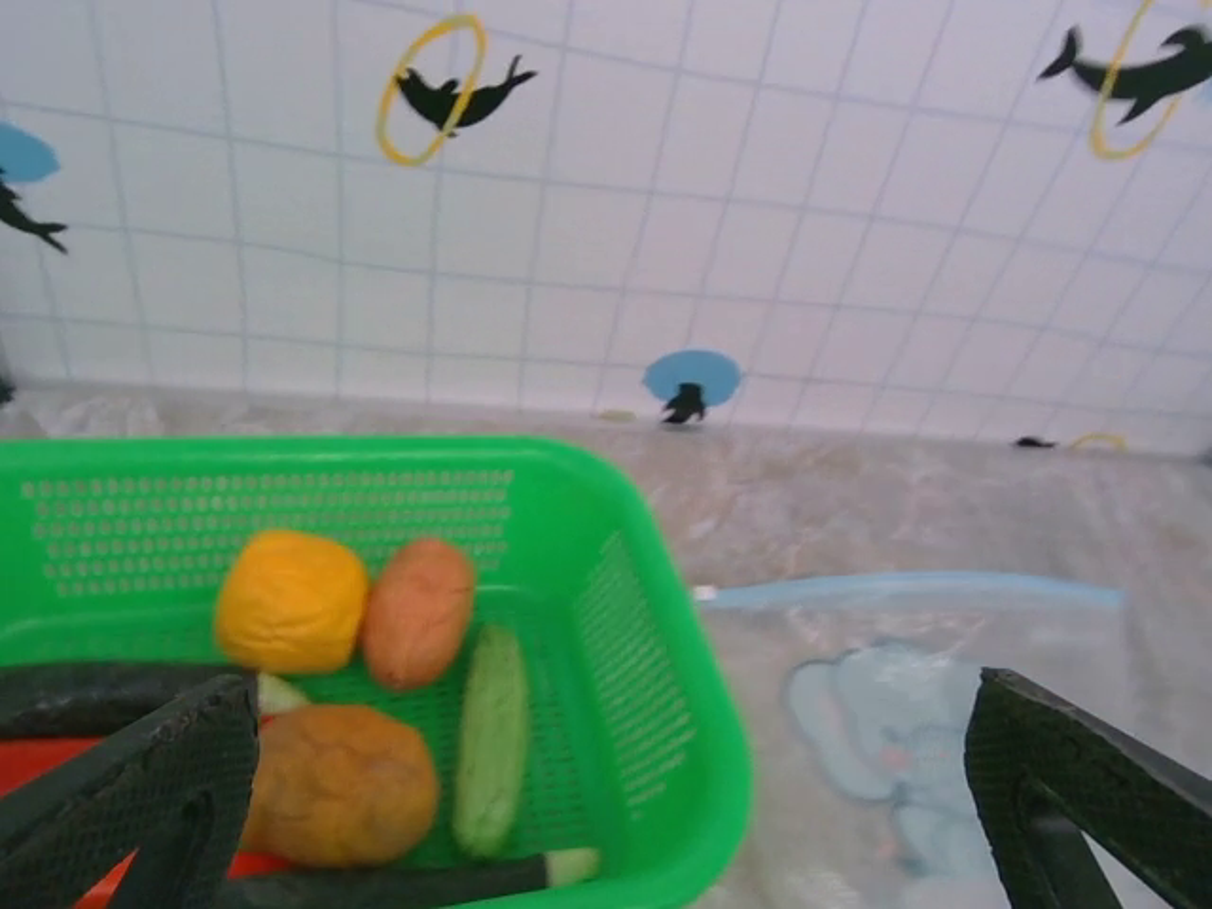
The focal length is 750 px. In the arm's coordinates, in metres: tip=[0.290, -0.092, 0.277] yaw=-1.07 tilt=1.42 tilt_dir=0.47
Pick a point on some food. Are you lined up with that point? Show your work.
Food: pixel (292, 597)
Spot straight below the gripper: below the image
Gap right in the image ≈ -0.118 m
Gap up in the image ≈ 0.192 m
Image right, in the arm's axes = (cos(yaw), sin(yaw)) = (cos(-1.07), sin(-1.07)) = (0.480, -0.877)
Image up, in the arm's axes = (-sin(yaw), cos(yaw)) = (0.877, 0.480)
Move = gap right × image right + gap up × image up = -0.118 × (0.480, -0.877) + 0.192 × (0.877, 0.480) = (0.112, 0.196) m
Target = tip + move = (0.290, -0.092) + (0.112, 0.196) = (0.402, 0.104) m
Distance to move = √(0.112² + 0.196²) = 0.226 m
Lined up (within 0.02 m)? 0.226 ≥ 0.02, so no
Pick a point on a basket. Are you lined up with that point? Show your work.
Basket: pixel (124, 531)
Spot straight below the gripper: below the image
Gap right in the image ≈ -0.220 m
Gap up in the image ≈ 0.235 m
Image right, in the arm's axes = (cos(yaw), sin(yaw)) = (cos(-1.07), sin(-1.07)) = (0.480, -0.877)
Image up, in the arm's axes = (-sin(yaw), cos(yaw)) = (0.877, 0.480)
Move = gap right × image right + gap up × image up = -0.220 × (0.480, -0.877) + 0.235 × (0.877, 0.480) = (0.100, 0.306) m
Target = tip + move = (0.290, -0.092) + (0.100, 0.306) = (0.390, 0.214) m
Distance to move = √(0.100² + 0.306²) = 0.322 m
Lined up (within 0.02 m)? 0.322 ≥ 0.02, so no
